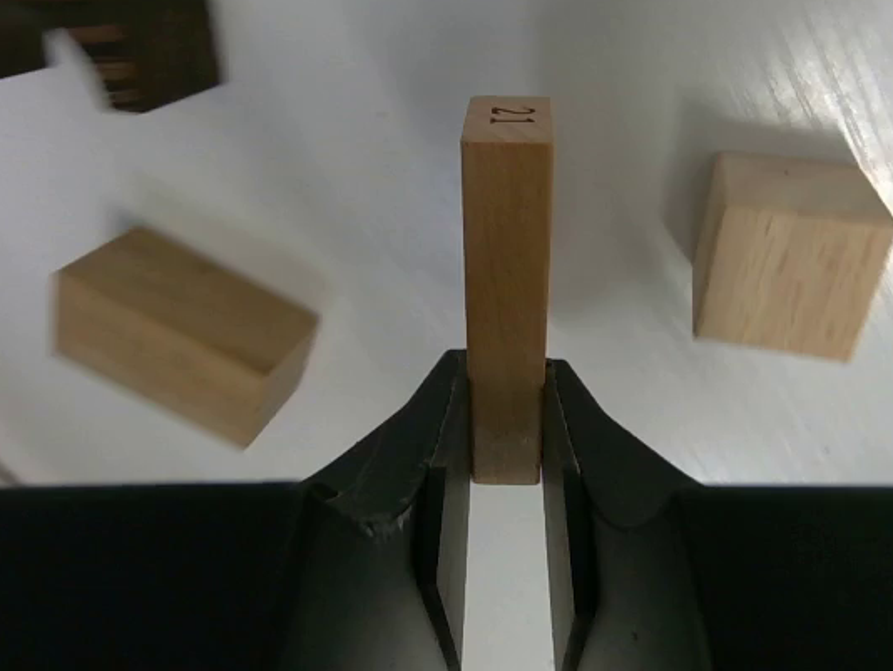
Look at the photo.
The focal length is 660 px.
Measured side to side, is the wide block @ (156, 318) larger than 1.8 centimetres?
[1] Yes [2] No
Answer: 1
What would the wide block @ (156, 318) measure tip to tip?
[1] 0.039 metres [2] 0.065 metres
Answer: 2
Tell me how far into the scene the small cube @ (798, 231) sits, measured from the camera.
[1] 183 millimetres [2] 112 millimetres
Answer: 2
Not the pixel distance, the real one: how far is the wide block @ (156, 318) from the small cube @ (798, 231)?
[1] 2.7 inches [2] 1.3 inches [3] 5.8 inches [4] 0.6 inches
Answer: 3
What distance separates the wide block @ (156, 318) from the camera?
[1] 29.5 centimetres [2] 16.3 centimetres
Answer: 2
